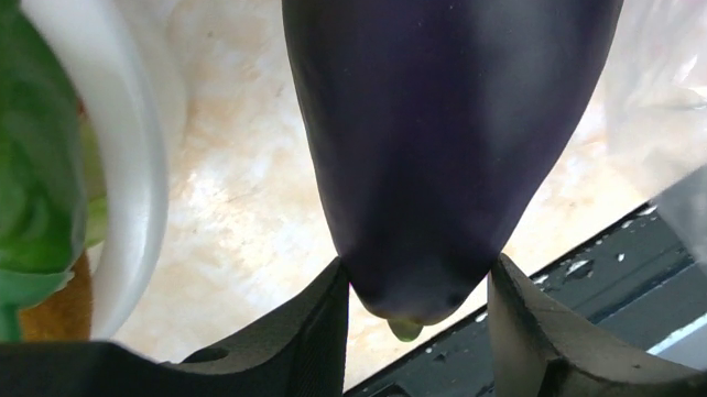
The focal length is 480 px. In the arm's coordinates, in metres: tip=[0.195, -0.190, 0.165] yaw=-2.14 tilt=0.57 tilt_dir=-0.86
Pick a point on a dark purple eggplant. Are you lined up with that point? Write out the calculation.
Dark purple eggplant: pixel (448, 32)
Where the gripper would land: (422, 265)
Gap right in the picture ~ -0.004 m
Gap up in the picture ~ 0.067 m
Picture right, in the arm's axes = (cos(yaw), sin(yaw)) = (cos(-2.14), sin(-2.14)) = (-0.539, -0.842)
Picture up, in the arm's axes = (-sin(yaw), cos(yaw)) = (0.842, -0.539)
Move = gap right * picture right + gap up * picture up = -0.004 * (-0.539, -0.842) + 0.067 * (0.842, -0.539) = (0.059, -0.033) m
Target = tip + move = (0.195, -0.190) + (0.059, -0.033) = (0.254, -0.223) m
Length of the move = sqrt(0.059**2 + (-0.033)**2) = 0.068 m
Lined up (within 0.02 m)? 0.068 >= 0.02, so no
